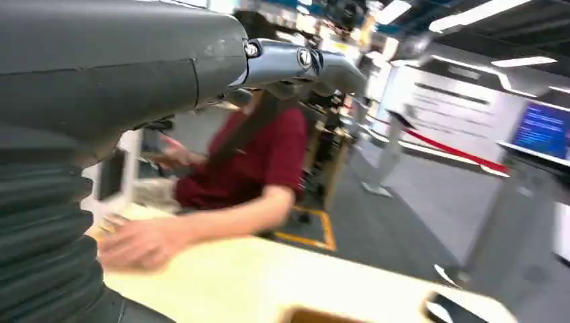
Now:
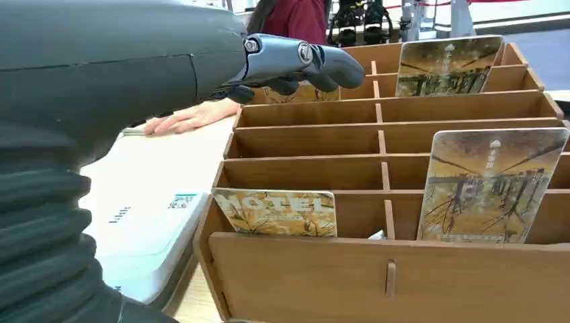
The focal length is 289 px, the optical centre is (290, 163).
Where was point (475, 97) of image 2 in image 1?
out of view
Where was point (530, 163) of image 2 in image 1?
out of view
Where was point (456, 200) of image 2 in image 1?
out of view
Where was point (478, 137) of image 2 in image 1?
out of view
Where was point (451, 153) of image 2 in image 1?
out of view
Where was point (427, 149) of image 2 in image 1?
out of view
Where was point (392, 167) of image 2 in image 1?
out of view
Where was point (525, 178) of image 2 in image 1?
out of view
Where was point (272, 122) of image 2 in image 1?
out of view
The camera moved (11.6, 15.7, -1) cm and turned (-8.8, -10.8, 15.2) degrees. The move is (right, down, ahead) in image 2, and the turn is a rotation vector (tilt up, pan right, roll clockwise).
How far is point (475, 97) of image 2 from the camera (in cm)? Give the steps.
In image 1: out of view, so can't triangulate
Depth by eye ≈ 16.7 cm
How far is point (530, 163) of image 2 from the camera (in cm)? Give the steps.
In image 1: out of view, so can't triangulate
Depth by eye ≈ 11.6 cm
